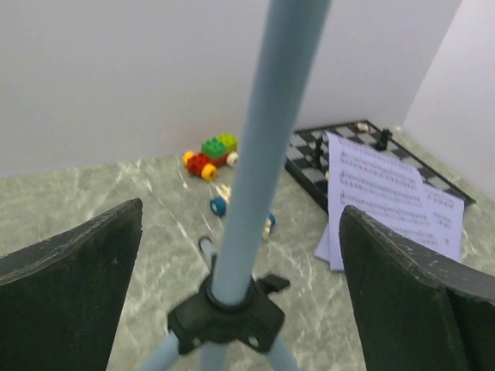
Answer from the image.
Test item: indicate whether the black tripod hub is located left or right of the gripper.
(A) right
(B) left
=> (B)
